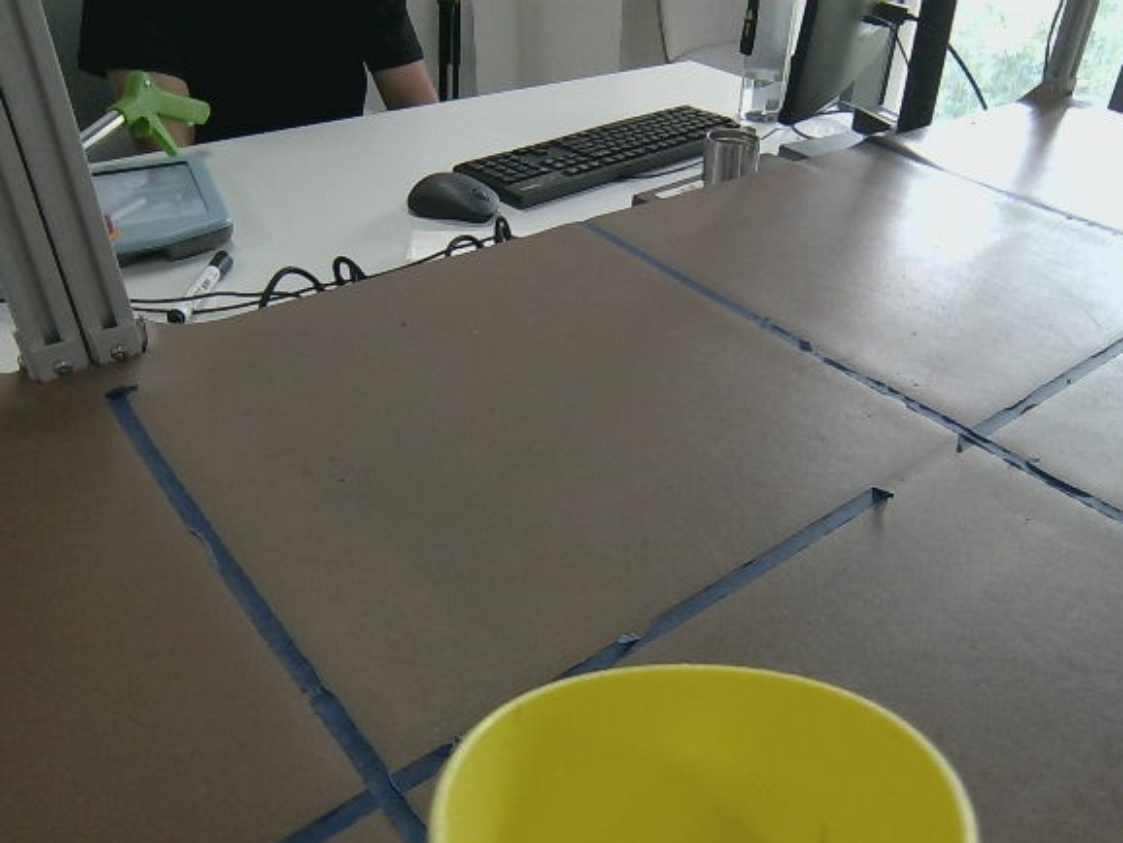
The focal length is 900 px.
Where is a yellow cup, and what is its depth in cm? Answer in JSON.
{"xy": [642, 797], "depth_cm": 15.5}
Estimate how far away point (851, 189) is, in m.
0.90
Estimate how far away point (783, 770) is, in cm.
15.3
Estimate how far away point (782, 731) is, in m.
0.15
